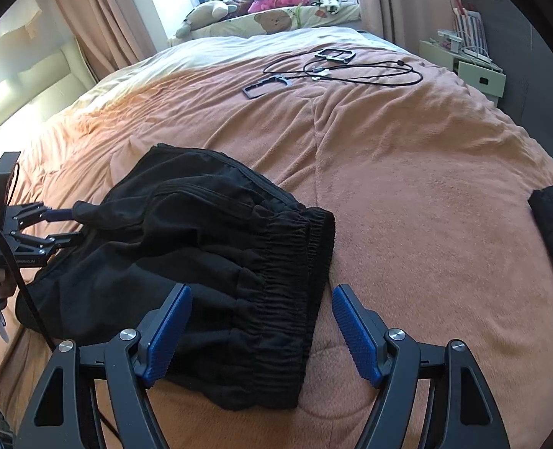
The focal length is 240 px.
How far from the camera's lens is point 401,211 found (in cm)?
18.7

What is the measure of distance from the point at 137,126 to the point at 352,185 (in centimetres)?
44.7

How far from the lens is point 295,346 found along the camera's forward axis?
117mm

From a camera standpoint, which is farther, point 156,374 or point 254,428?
point 254,428

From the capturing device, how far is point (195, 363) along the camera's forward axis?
0.113 m

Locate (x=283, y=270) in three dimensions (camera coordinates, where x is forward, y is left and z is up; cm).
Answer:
(14.2, -0.4, -2.7)

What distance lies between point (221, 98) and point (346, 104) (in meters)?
0.225

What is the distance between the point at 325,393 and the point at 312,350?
0.030 m

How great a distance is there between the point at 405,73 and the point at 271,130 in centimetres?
29.1

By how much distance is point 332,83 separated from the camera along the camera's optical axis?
342 millimetres

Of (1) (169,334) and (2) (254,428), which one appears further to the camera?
(2) (254,428)

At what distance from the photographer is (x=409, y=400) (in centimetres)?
4.6

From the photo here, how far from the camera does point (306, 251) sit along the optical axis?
153mm

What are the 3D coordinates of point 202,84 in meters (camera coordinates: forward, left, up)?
(0.474, 0.163, 0.322)

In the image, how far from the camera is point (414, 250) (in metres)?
0.163

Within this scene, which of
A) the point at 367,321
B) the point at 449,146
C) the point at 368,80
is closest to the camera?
the point at 367,321

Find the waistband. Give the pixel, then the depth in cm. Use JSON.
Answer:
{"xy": [288, 274], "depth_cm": 14.1}

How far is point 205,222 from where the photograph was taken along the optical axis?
15.7cm
